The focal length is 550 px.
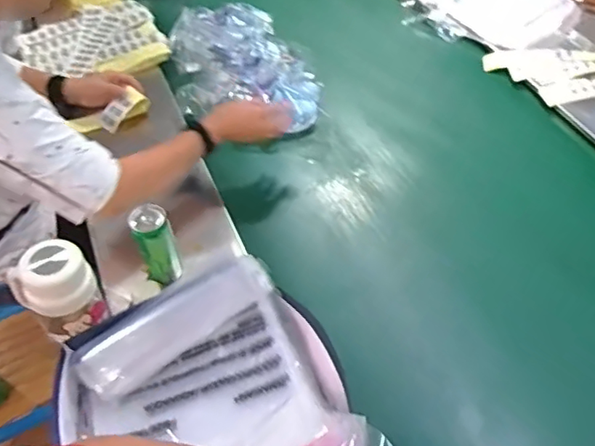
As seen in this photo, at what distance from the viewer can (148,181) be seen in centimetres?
95.6

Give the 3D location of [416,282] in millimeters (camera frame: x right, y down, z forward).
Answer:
(200, 99, 909)

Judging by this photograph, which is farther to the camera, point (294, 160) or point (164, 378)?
point (294, 160)

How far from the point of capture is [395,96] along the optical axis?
1211mm

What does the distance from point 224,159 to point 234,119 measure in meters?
0.099

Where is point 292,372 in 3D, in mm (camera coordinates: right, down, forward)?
(-6, 199, 731)

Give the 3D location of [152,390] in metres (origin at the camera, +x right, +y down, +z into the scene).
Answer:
(-0.188, 0.218, 0.723)

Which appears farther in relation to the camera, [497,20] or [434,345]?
[497,20]

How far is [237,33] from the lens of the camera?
4.077 ft

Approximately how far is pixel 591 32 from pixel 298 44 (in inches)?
44.76

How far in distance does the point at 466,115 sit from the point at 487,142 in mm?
79

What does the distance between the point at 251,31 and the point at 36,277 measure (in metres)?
0.722

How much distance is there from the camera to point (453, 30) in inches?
52.59

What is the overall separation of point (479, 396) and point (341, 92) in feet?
2.336

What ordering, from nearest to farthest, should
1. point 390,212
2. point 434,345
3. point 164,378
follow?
point 164,378
point 434,345
point 390,212

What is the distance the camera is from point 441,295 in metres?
0.891

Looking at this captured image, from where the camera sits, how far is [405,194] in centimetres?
108.2

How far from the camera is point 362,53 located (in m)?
1.292

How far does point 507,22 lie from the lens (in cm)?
131.4

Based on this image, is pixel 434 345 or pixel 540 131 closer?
pixel 434 345

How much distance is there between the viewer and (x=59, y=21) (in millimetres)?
1321

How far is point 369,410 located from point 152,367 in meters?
0.306

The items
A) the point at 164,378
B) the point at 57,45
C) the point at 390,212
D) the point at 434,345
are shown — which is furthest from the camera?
the point at 57,45
